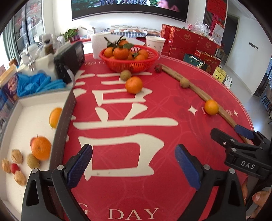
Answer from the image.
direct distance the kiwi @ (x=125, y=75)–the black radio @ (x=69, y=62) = 161 mm
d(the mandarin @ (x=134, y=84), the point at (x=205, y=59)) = 1479 mm
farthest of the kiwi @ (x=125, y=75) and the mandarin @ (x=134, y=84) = The kiwi
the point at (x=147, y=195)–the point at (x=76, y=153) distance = 119 mm
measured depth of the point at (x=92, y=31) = 1102 mm
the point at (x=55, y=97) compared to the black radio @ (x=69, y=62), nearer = The point at (x=55, y=97)
